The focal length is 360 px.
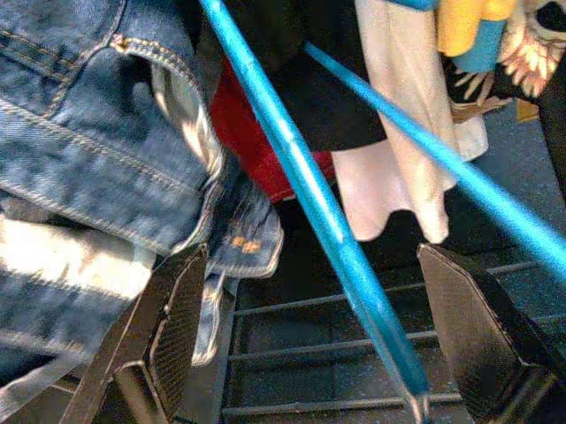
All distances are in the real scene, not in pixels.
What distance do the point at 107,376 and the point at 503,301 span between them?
83mm

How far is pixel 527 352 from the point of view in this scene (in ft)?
0.222

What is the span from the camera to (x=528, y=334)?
7.1 cm

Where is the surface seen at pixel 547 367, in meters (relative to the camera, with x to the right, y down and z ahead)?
(0.049, 0.030, 0.067)

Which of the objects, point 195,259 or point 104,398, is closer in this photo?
point 104,398

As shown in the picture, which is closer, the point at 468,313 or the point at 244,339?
the point at 468,313

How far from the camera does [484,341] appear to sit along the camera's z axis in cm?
7.8

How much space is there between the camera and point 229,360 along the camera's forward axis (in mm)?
880

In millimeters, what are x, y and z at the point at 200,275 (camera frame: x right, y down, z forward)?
(-24, 20, 103)

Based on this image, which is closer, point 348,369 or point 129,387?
point 129,387

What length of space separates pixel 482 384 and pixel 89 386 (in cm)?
8.0

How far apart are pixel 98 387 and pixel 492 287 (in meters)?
0.085

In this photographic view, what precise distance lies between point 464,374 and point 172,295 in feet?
0.240

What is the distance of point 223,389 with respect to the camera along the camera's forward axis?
2.736 feet

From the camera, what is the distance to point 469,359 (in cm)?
8.5

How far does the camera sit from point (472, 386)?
84 millimetres

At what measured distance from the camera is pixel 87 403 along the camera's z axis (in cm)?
6.3
